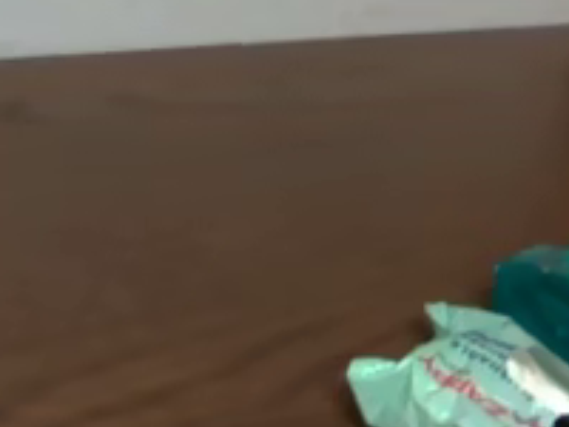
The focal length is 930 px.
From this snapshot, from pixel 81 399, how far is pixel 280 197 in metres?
0.185

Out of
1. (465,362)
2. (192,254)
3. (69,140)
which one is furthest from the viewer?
(69,140)

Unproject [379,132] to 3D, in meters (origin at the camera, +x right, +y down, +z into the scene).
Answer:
(0.053, -0.048, 0.574)

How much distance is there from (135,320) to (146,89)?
0.231 m

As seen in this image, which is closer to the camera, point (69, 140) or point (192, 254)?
point (192, 254)

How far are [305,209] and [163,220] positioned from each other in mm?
75

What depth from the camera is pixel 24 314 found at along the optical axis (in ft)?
1.252

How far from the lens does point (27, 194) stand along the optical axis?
460 millimetres

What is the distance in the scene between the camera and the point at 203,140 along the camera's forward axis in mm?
538

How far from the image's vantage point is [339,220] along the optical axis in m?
0.485

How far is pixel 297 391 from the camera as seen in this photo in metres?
0.372

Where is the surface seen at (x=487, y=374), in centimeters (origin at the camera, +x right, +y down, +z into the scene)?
(6.6, 5.4, 34.3)

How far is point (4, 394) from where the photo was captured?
34.1cm

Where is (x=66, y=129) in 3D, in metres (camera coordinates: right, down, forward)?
(-0.126, -0.049, 0.527)

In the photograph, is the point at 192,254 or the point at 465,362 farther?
the point at 192,254

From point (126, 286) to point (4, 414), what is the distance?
9.5 cm

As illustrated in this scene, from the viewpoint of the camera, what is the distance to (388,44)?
699mm

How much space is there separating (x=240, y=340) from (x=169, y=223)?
9.0 centimetres

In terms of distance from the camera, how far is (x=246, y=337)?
1.292 ft

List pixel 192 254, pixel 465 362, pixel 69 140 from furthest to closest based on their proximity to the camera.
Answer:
pixel 69 140 > pixel 192 254 > pixel 465 362

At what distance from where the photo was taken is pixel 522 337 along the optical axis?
36.7 cm

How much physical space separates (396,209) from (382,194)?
0.014 meters
